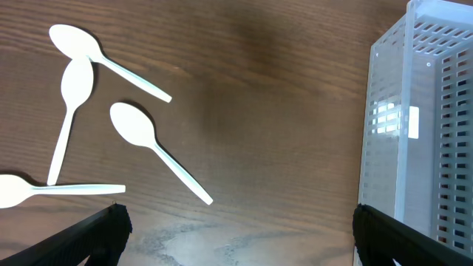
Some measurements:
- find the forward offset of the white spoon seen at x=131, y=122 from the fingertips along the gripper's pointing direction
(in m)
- About 0.204 metres.
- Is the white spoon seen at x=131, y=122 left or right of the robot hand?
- Left.
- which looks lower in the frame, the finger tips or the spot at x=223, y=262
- The spot at x=223, y=262.
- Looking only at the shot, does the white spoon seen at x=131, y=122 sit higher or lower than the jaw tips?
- Higher.
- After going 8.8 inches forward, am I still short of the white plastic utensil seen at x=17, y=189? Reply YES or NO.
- NO.
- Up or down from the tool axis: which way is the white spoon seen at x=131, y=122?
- Down.
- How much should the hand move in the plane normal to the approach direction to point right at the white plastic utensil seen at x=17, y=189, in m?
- 0.259 metres left; 0.109 metres down.
